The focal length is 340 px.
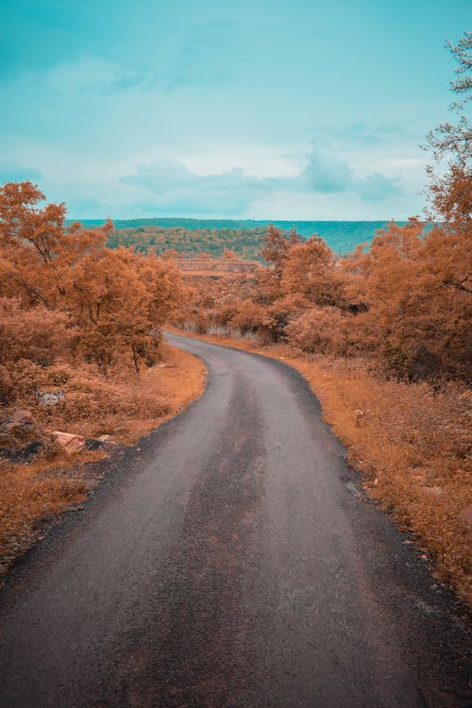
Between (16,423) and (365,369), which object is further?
(365,369)

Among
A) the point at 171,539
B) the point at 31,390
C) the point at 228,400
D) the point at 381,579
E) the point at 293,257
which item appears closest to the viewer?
the point at 381,579

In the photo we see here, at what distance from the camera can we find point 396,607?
192 inches

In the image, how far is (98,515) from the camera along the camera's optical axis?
23.2 ft

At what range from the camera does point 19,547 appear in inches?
231

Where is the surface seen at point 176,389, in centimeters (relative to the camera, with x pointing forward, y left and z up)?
(1845, 322, -190)

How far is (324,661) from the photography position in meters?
4.08

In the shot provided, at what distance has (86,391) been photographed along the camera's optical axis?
13.0 meters

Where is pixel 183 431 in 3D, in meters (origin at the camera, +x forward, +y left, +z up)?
(12.16, 1.86, -2.76)

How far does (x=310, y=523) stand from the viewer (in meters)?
6.92

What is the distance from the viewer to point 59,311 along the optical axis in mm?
19328

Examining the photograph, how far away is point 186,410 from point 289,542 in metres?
9.23

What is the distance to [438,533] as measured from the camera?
616 centimetres

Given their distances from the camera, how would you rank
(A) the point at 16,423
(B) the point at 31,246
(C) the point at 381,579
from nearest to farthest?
1. (C) the point at 381,579
2. (A) the point at 16,423
3. (B) the point at 31,246

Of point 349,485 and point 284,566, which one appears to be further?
point 349,485

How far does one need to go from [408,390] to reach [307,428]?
4.66 m

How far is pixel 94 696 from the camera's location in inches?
145

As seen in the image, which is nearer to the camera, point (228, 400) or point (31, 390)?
point (31, 390)

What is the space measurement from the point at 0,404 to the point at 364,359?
60.3 ft

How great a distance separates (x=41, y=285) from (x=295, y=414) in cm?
1666

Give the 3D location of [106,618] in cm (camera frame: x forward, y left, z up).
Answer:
(466, 176, -360)

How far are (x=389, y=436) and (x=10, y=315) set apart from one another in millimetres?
14894

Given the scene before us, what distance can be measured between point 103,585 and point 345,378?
15.6 m
